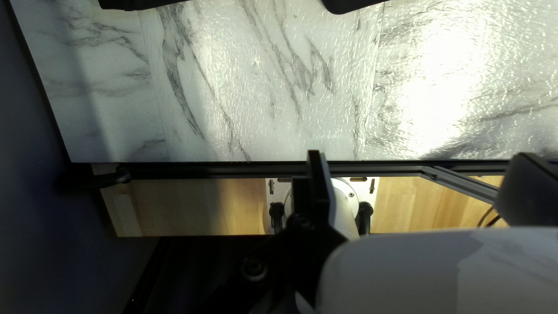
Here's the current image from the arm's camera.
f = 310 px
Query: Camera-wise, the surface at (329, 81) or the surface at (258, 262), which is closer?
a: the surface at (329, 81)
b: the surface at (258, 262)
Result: b: the surface at (258, 262)
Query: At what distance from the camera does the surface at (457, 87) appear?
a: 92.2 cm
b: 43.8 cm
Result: b: 43.8 cm
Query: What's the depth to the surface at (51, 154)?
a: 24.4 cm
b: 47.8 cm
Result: b: 47.8 cm
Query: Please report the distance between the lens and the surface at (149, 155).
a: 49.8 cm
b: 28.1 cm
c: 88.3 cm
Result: a: 49.8 cm
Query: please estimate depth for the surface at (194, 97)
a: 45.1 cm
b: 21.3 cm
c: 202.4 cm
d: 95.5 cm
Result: a: 45.1 cm
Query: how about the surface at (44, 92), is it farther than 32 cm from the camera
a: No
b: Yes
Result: b: Yes
